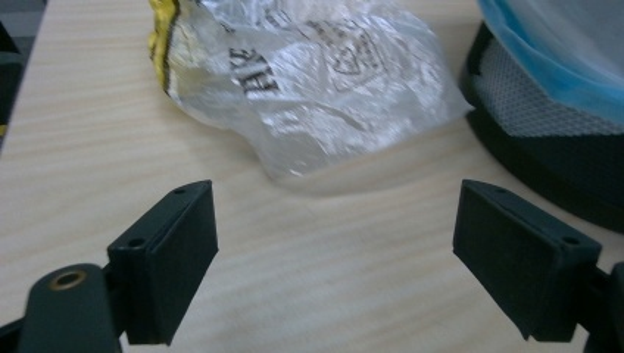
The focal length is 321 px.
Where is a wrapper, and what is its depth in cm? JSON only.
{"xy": [309, 74], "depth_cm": 16.1}
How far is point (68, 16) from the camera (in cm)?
24.4
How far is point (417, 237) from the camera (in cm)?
16.0
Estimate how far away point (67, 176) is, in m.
0.165
